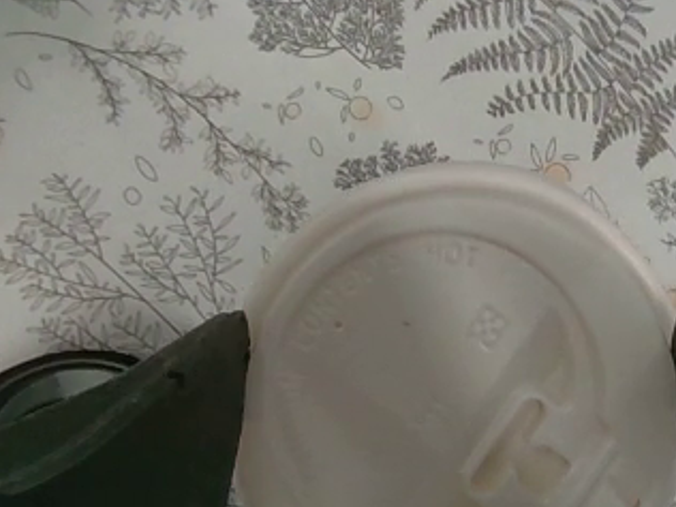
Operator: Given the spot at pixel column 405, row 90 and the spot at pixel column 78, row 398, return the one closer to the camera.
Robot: The spot at pixel column 78, row 398
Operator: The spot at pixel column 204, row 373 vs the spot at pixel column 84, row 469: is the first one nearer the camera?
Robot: No
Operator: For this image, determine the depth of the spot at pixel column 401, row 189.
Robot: 148 mm
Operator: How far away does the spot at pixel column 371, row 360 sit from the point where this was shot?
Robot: 149 mm
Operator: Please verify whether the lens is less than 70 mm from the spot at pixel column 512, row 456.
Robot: No
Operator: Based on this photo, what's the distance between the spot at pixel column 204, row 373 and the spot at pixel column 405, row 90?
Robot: 220 mm
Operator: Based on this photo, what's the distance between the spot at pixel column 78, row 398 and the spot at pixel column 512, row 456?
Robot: 75 mm
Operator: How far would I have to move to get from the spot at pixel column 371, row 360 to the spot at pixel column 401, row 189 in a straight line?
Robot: 30 mm
